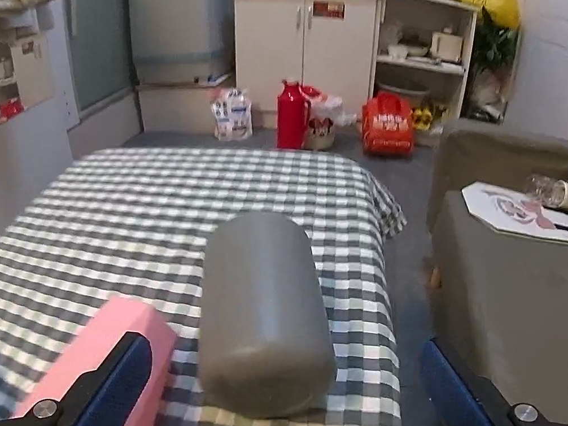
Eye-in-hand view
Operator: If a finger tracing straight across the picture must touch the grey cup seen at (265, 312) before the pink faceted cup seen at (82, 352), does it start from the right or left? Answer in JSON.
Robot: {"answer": "right"}
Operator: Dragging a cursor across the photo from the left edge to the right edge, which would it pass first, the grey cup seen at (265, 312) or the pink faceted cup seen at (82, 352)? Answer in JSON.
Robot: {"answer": "the pink faceted cup"}
